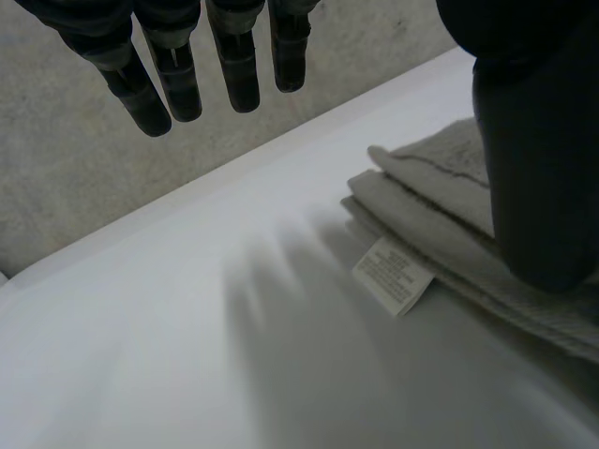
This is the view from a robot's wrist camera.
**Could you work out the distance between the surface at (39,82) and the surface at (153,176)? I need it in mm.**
Around 203 millimeters.

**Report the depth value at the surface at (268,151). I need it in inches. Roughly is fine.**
Depth: 22 inches.

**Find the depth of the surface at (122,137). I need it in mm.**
Around 587 millimeters.

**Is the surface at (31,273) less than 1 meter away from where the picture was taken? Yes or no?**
yes

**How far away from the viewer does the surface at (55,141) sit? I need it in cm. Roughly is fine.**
57 centimeters from the camera.

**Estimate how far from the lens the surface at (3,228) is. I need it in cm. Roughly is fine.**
Roughly 59 centimeters.

